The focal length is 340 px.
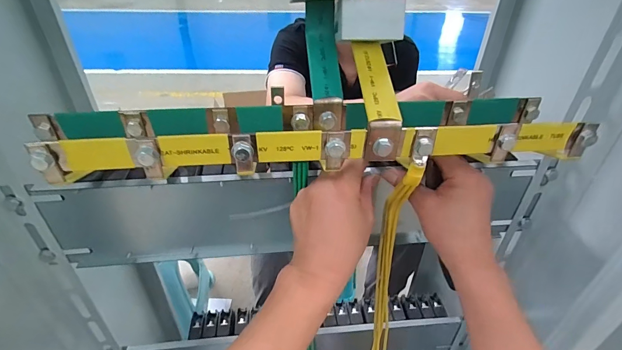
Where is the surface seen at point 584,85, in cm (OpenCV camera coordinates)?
(30.2, -9.9, 37.5)

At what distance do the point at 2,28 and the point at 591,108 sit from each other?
0.696 metres

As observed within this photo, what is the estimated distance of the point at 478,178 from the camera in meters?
0.344

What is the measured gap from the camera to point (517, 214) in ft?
1.589

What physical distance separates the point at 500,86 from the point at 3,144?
67.4 cm

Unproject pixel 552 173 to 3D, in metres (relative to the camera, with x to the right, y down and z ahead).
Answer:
(0.315, -0.002, 0.443)

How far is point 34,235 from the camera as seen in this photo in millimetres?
412

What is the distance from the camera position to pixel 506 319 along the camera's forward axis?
0.949ft

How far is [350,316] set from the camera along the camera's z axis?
63.1cm

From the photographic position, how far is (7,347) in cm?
41.9

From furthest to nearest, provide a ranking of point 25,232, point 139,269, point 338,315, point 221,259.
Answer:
point 221,259 → point 139,269 → point 338,315 → point 25,232

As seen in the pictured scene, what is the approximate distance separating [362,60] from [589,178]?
12.41 inches

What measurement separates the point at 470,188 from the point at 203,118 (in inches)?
10.74

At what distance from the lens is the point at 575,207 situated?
428mm

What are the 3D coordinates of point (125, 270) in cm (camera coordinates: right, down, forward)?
(-36.7, 18.8, 67.1)

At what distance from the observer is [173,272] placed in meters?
1.031

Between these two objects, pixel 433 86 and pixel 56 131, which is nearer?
pixel 56 131

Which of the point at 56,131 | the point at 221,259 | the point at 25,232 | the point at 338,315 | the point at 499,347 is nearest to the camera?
the point at 499,347

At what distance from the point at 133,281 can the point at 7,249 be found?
14.11 inches

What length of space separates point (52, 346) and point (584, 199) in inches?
28.94

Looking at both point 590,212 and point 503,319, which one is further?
point 590,212

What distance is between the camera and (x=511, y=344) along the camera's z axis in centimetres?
28.1

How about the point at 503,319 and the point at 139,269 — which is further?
the point at 139,269
